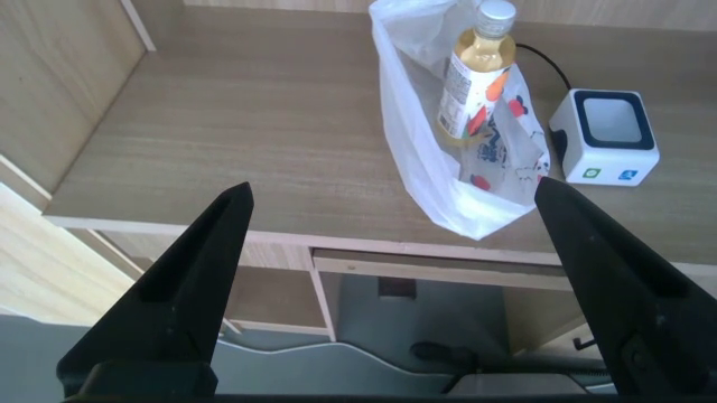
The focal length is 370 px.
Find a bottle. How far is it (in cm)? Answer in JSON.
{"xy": [484, 50], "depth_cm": 39.5}
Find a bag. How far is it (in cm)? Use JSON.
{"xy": [474, 205], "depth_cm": 35.5}
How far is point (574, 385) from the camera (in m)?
0.98
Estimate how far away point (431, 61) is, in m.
0.56
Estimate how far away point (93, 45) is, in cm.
50.0
